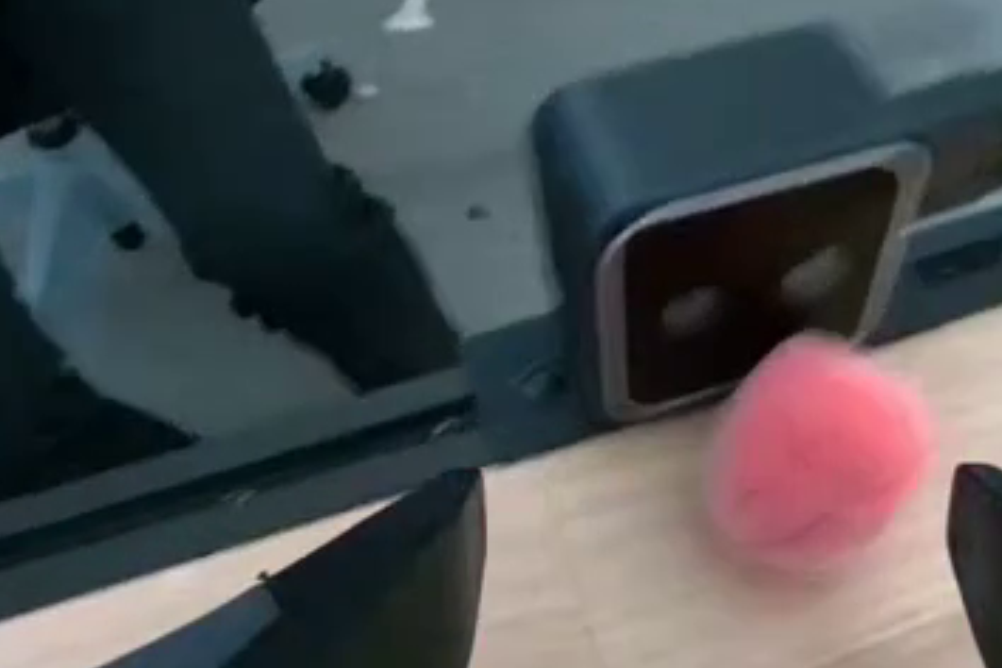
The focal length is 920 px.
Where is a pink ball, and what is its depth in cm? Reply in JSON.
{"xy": [827, 445], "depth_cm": 12.1}
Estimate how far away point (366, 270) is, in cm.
59.4
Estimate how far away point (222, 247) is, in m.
0.56
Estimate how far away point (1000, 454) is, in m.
0.15
